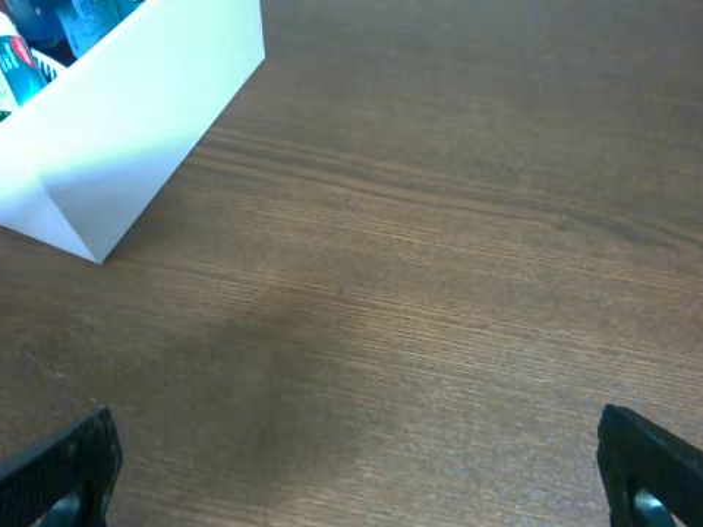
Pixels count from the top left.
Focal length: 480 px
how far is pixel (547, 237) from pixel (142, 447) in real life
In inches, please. 9.0
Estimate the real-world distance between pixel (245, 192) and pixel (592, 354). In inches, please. 7.9
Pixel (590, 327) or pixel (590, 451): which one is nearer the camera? pixel (590, 451)
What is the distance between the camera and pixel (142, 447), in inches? 7.8
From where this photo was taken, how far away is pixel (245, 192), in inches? 10.7
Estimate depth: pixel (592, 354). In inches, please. 9.1
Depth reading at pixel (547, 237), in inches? 10.6
